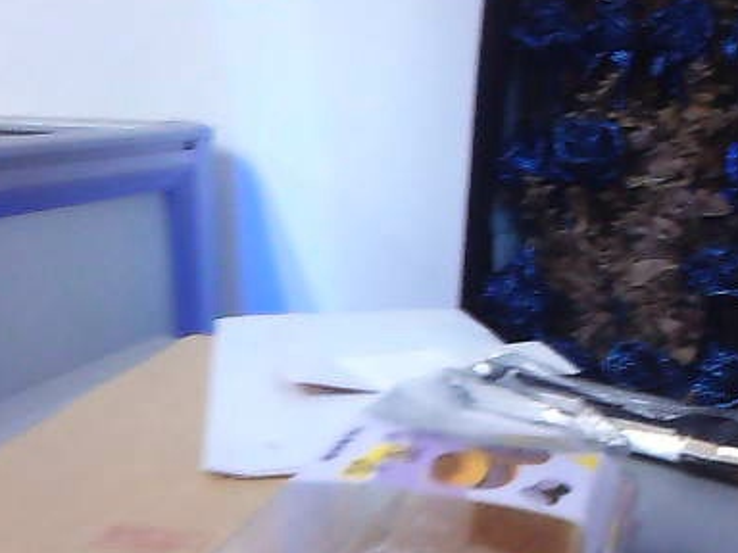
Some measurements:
How far does the camera sit from point column 168, row 204? No need to be exact.
I'd estimate 29 inches.
What's the as-the-crow-flies distance from point column 122, row 290 to point column 200, row 47? No need to be exact.
Somewhere around 10 inches.
how far away is point column 129, row 373 from the camera in this shot
No need to be exact.
I'd estimate 17 inches.
Which of these is closer to the viewer: point column 77, row 123 or point column 122, row 290?
Point column 122, row 290.
Point column 479, row 490 closer than 3 inches to the lens?
No.
I want to know how far point column 200, row 47 is from the camera. No need to be exact.
Roughly 32 inches.
